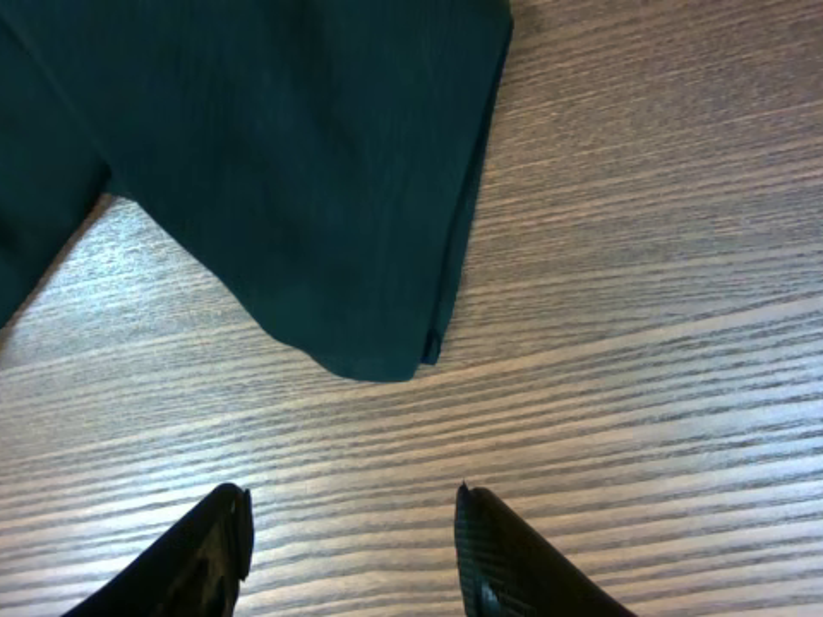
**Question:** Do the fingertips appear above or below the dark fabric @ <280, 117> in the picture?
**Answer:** Below.

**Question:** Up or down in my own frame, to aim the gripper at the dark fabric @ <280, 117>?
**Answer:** Up.

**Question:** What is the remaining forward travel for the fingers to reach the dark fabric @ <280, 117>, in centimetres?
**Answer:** Around 10.0 cm.

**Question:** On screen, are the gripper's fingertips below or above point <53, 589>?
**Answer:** Above.

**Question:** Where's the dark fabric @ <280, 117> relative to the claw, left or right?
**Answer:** Left.

